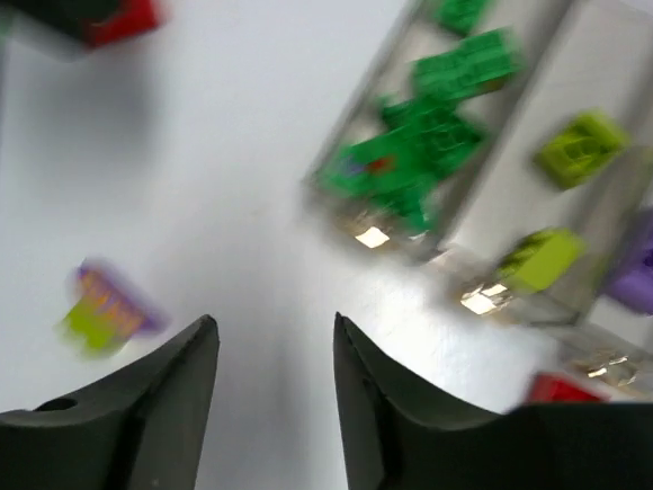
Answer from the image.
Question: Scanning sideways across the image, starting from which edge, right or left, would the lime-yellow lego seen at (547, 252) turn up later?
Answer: Left.

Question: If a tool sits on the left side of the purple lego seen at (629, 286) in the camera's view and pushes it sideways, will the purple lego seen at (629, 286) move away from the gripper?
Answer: Yes.

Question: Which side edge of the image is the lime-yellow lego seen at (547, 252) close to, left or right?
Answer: Right.

